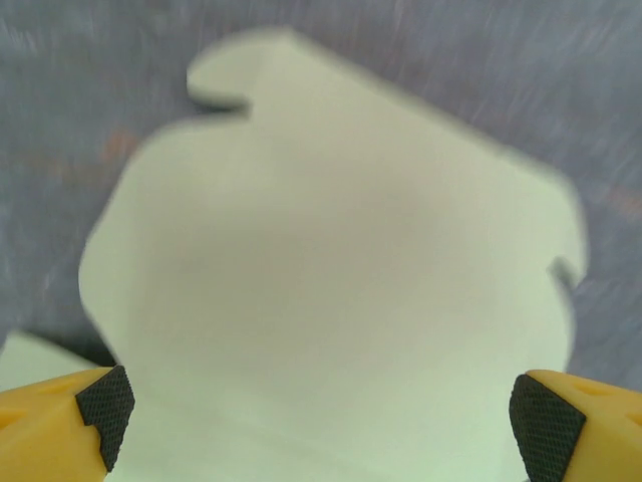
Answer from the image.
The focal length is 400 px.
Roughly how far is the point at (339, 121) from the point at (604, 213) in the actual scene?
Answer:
0.143 m
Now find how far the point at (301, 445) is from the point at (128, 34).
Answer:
0.179 m
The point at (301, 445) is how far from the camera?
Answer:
0.156 m
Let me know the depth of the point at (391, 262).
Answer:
0.172 m
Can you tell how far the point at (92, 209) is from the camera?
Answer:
0.149 m
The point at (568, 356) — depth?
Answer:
0.185 m
